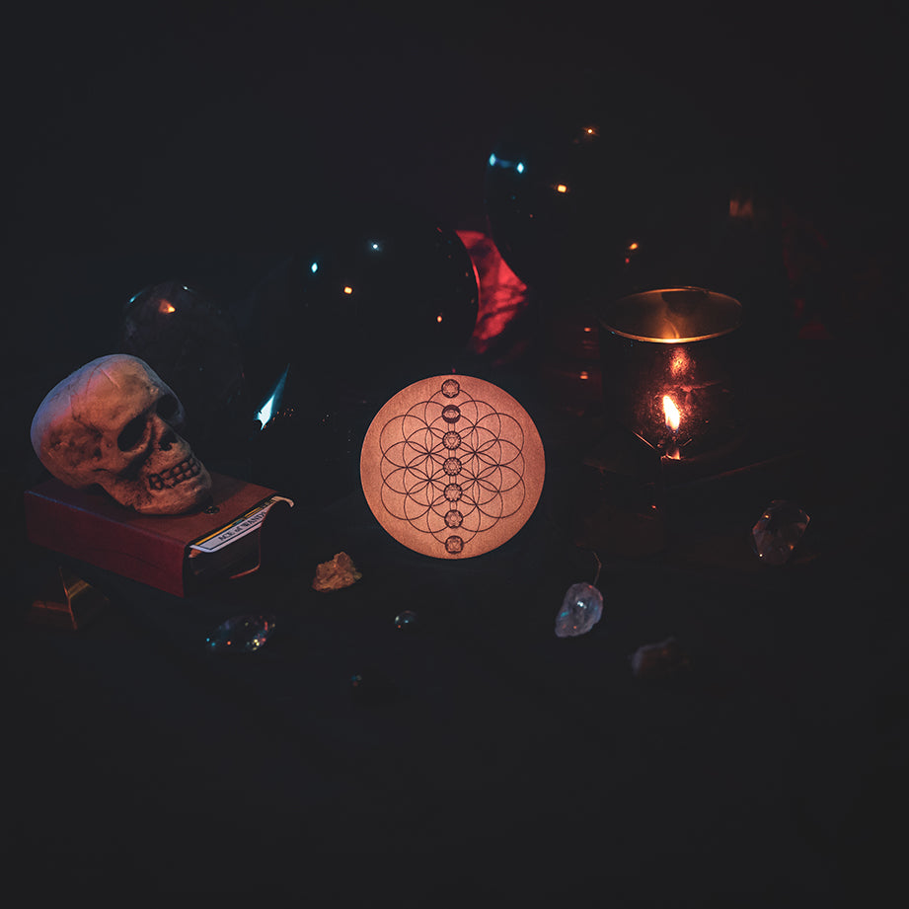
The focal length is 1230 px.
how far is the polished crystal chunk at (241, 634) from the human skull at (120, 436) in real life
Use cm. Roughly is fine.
Roughly 13 centimeters in a straight line.
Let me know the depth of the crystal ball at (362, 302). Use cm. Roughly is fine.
72 centimeters from the camera.
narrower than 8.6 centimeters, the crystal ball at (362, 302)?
no
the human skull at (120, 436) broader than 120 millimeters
no
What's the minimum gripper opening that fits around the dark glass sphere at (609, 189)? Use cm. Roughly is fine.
About 15 centimeters across.
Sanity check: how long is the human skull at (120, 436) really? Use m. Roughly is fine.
0.10 meters, roughly.
